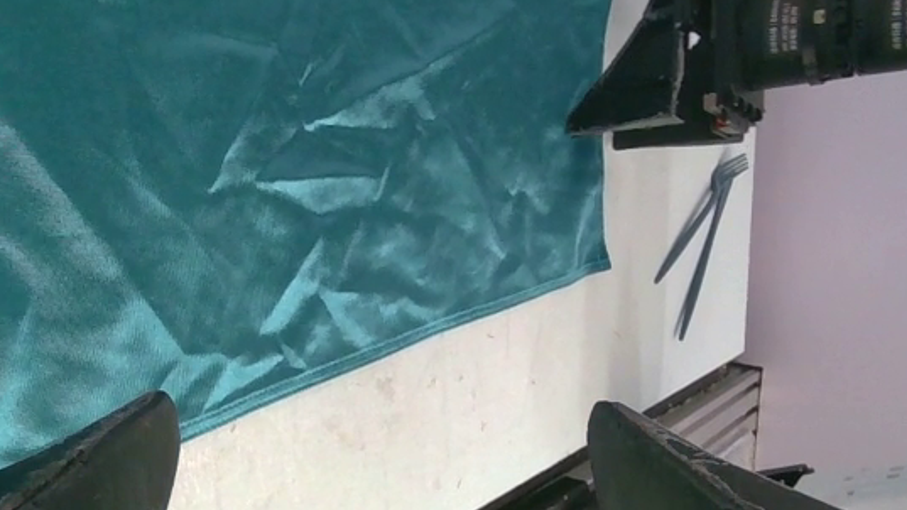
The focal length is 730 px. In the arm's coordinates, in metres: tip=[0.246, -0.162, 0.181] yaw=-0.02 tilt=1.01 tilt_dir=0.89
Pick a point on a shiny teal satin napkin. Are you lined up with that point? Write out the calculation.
Shiny teal satin napkin: at (146, 154)
Going straight down, the gripper lands at: (58, 329)
Offset right in the picture ≈ 0.039 m
Offset up in the picture ≈ 0.067 m
Picture right, in the arm's axes = (cos(yaw), sin(yaw)) = (cos(-0.02), sin(-0.02)) = (1.000, -0.020)
Picture up, in the arm's axes = (-sin(yaw), cos(yaw)) = (0.020, 1.000)
Move = offset right × picture right + offset up × picture up = 0.039 × (1.000, -0.020) + 0.067 × (0.020, 1.000) = (0.040, 0.066) m
Goal = tip + move = (0.246, -0.162) + (0.040, 0.066) = (0.286, -0.096) m
Distance to move = √(0.040² + 0.066²) = 0.077 m
Lined up (within 0.02 m)? 0.077 ≥ 0.02, so no
